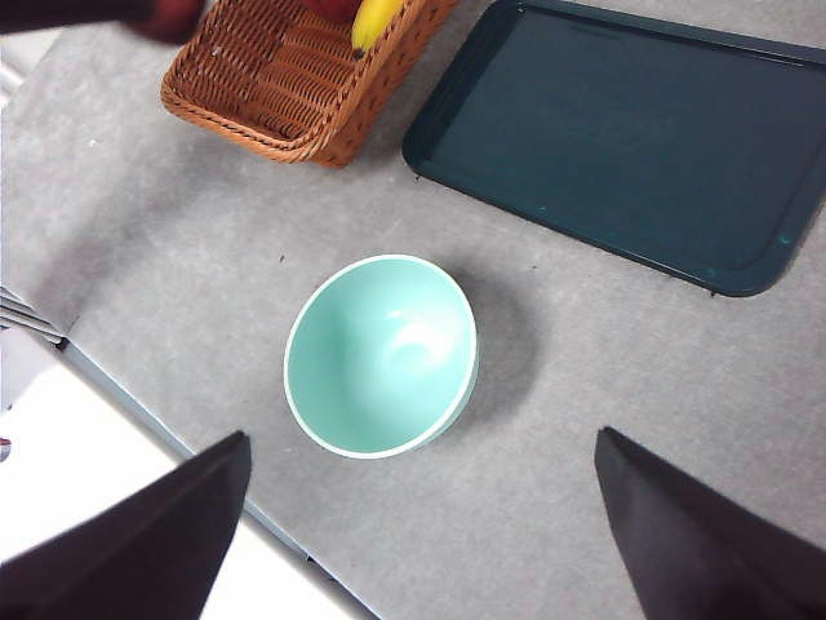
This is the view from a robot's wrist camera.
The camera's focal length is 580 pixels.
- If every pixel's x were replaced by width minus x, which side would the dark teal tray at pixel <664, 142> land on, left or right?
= left
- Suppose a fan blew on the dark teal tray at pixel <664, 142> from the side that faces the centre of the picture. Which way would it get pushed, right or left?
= right
